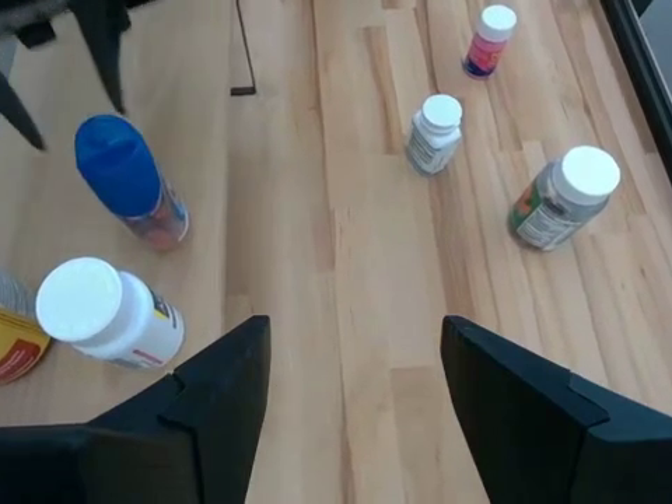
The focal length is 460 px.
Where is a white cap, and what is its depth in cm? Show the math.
Position in the image: (588, 172)
Edge pixels: (564, 197), (607, 154)
Apparent size = sqrt((607 - 564)^2 + (197 - 154)^2) = 61 px
True size: about 5.3 cm
Depth = focal length * true size / apparent size = 460 * 5.3 / 61 = 40.0 cm
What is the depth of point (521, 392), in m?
0.07
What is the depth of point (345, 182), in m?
0.52
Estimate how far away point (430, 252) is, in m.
0.49
